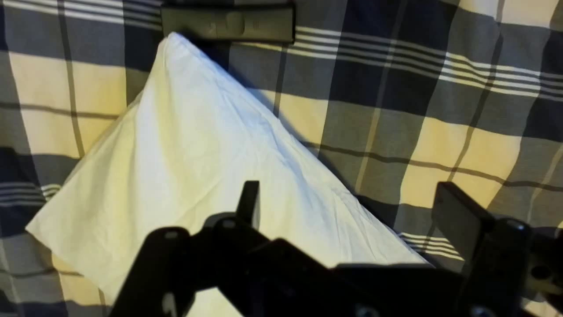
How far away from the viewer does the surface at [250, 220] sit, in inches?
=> 5.0 in
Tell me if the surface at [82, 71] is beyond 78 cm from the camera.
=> No
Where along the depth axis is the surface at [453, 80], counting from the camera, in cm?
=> 47.0 cm
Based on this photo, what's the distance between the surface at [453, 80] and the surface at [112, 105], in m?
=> 0.515 m
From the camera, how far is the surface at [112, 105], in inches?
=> 19.7 in
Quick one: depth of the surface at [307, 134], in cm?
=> 50.7 cm
